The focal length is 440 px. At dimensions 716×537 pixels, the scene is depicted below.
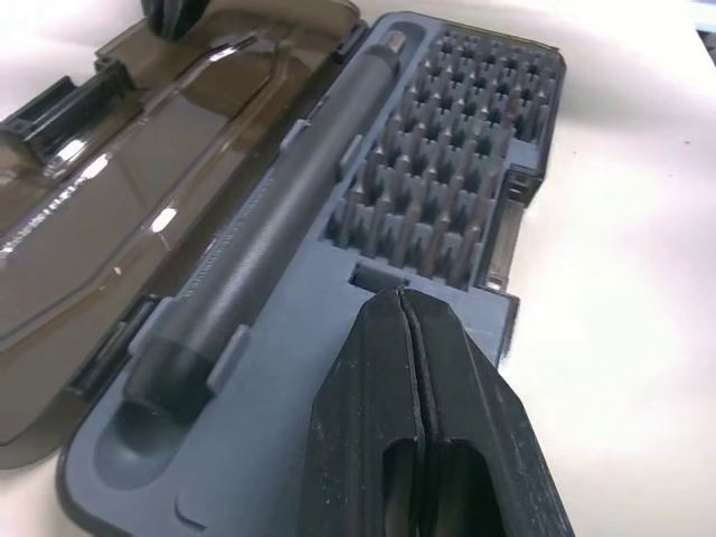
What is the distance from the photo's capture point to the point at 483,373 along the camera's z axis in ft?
0.21

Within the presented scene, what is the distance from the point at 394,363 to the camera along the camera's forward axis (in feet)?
0.22

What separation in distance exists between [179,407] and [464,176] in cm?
9.8

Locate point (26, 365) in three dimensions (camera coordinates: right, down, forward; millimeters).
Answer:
(-78, 22, 104)

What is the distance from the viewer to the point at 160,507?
85mm

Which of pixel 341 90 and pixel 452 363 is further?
pixel 341 90

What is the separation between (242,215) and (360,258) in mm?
33

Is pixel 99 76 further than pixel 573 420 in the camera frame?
Yes

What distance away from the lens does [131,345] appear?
10.2 centimetres

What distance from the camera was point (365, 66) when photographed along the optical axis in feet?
0.51

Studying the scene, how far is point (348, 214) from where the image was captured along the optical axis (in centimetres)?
12.4

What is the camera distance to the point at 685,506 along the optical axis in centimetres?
9.8

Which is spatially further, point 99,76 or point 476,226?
point 99,76

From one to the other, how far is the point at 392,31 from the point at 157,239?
127 mm

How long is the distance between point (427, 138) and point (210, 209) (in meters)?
0.07

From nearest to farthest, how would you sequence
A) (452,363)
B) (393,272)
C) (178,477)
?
(452,363) < (178,477) < (393,272)

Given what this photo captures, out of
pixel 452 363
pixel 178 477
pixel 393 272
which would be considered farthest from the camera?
pixel 393 272

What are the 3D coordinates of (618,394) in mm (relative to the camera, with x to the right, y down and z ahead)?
(66, 31, 112)

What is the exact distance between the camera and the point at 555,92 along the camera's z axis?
162 mm

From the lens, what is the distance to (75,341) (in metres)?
0.11

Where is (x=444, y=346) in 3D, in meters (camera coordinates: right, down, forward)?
(0.013, 0.011, 0.068)

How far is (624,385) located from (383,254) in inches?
2.80

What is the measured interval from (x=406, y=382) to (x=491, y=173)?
0.09m
